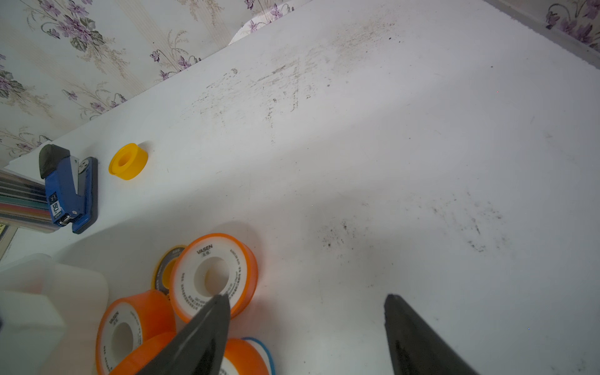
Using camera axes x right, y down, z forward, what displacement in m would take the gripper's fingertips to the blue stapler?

[-0.366, -0.063, 0.235]

